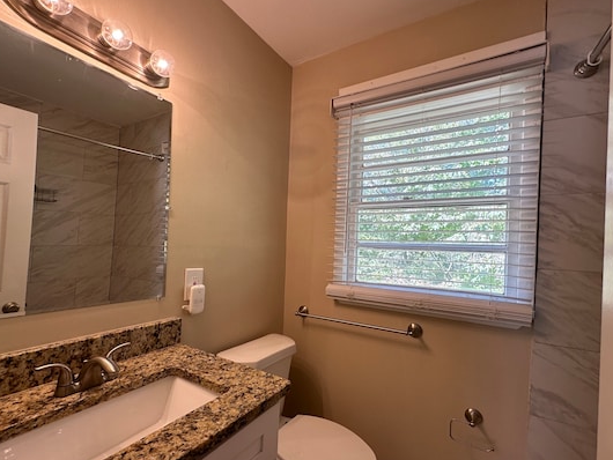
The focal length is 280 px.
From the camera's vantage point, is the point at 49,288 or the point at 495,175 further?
the point at 495,175

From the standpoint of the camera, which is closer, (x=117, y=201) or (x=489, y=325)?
(x=117, y=201)

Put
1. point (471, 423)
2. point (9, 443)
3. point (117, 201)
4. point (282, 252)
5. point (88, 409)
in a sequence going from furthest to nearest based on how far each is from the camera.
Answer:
point (282, 252) > point (471, 423) > point (117, 201) > point (88, 409) > point (9, 443)

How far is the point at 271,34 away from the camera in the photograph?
161 centimetres

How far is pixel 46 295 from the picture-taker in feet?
2.69

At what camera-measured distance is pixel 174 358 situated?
3.22 feet

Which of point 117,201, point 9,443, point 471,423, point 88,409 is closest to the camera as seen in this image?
point 9,443

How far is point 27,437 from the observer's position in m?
0.61

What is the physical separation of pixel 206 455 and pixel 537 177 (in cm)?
146

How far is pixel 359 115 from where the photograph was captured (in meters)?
1.57

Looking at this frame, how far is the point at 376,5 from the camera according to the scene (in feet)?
4.61

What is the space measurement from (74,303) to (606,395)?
1.33 m

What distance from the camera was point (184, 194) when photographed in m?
1.19

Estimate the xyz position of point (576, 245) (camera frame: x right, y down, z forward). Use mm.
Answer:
(1034, 65, 1097)

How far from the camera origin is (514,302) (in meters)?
1.15

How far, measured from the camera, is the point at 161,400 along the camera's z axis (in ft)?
2.88

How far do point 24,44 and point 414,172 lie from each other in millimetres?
1456

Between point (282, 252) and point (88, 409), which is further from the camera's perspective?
point (282, 252)

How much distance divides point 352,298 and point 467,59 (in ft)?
3.99

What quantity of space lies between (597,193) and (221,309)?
1.60 meters

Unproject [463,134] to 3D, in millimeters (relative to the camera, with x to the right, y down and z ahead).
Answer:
(707, -423, 1325)

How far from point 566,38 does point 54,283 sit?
6.64 ft

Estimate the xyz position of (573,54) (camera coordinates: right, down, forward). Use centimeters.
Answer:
(104, -68, 117)
